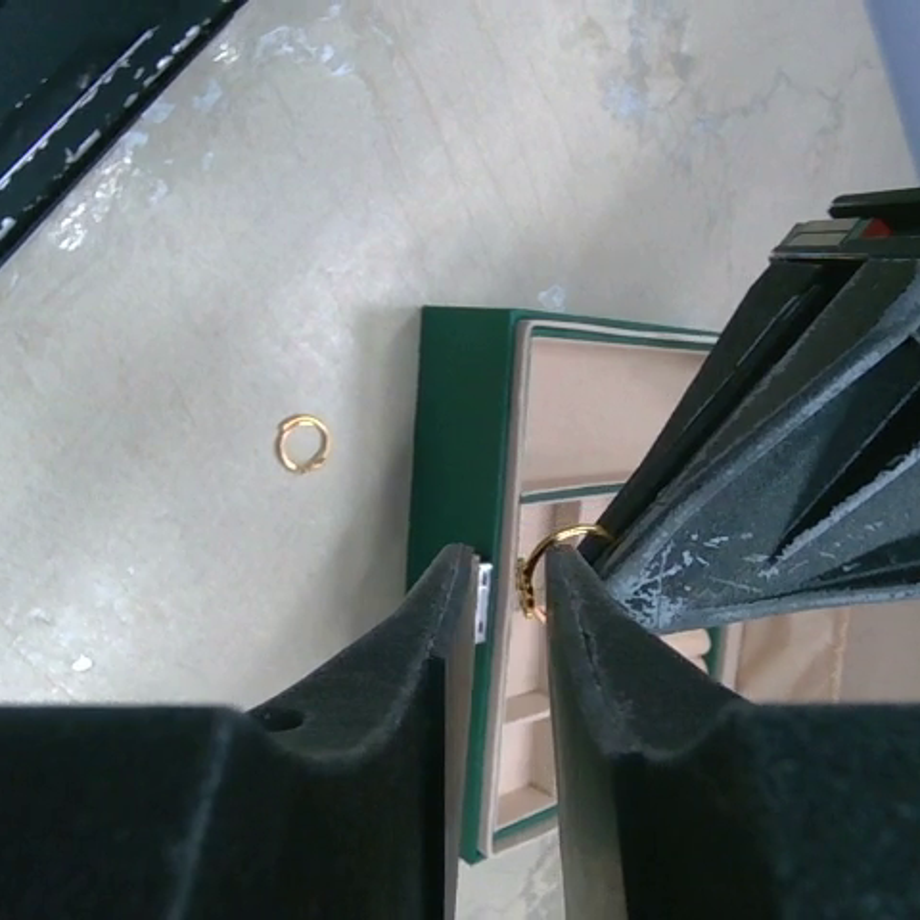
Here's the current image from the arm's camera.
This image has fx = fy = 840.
the green jewelry box near (551, 388) L/R	Right.
